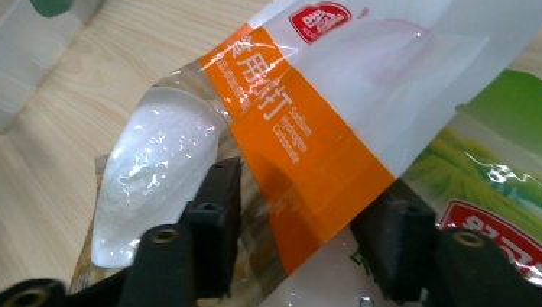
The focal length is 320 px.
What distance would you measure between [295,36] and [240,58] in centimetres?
2.9

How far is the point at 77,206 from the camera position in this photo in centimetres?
20.9

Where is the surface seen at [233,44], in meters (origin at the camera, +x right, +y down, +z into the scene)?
(-0.019, -0.056, 0.161)

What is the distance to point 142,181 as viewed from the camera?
0.15m

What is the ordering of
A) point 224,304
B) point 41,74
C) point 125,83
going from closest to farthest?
point 224,304, point 125,83, point 41,74

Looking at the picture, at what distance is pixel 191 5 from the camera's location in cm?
24.4

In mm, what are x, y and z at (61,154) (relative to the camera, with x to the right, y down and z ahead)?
(-162, 1, 239)

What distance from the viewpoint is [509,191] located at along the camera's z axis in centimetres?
10.0

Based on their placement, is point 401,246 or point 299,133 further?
point 299,133

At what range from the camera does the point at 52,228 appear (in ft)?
0.69

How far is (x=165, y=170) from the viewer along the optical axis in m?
0.14

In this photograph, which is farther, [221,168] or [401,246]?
[221,168]

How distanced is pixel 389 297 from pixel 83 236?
0.631 ft

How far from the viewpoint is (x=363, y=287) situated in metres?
0.09

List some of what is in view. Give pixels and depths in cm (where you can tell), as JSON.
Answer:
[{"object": "orange band", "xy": [299, 131]}, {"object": "green-printed bag", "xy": [509, 131], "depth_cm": 10.7}]

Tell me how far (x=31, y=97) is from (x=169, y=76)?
0.22 meters

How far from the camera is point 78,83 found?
268 millimetres
